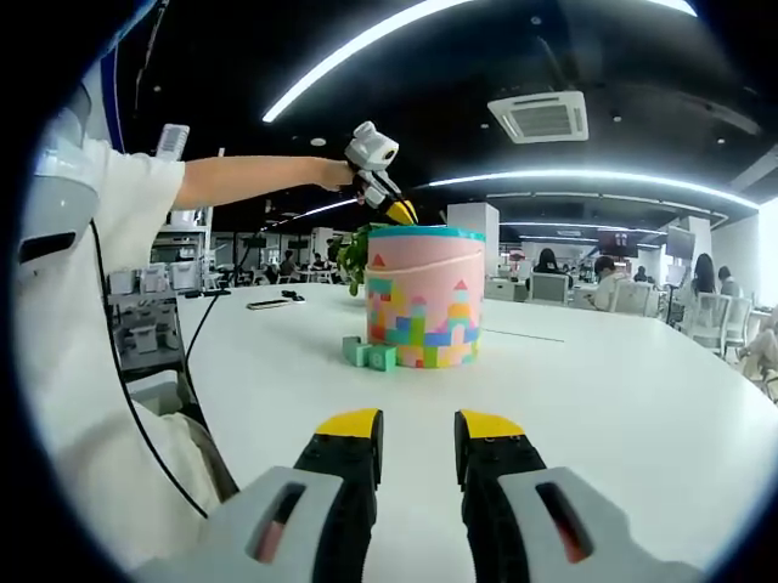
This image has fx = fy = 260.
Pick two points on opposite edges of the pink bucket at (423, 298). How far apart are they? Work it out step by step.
Physical size ≈ 18.2 cm
Edges: (366, 296), (483, 296)
Apparent size = 483 - 366 = 117 px
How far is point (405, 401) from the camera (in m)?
0.27
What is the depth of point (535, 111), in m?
1.75
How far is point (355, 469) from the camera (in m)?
0.06
